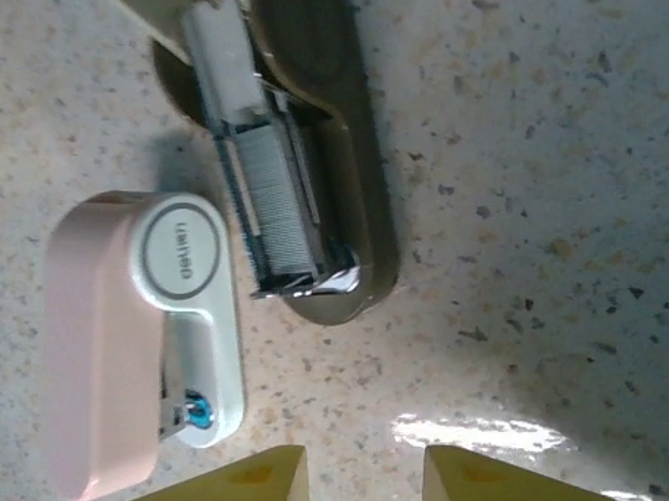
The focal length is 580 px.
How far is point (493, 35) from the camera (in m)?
0.091
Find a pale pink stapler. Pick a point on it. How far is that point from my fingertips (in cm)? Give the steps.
Where the fingertips would meet: at (365, 473), depth ≈ 9.3 cm
Pale pink stapler: at (143, 370), depth ≈ 12.2 cm
Ahead = object depth − fingertip depth = 12.2 − 9.3 = 2.9 cm
Right of the fingertips ≈ -4.7 cm
Down from the fingertips ≈ -1.1 cm
Distance = √(ahead² + right² + down²) = √(2.9² + (-4.7)² + (-1.1)²) = 5.6 cm
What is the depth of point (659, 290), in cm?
8.5
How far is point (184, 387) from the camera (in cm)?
13.9
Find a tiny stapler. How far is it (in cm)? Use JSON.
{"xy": [238, 5], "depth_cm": 9.0}
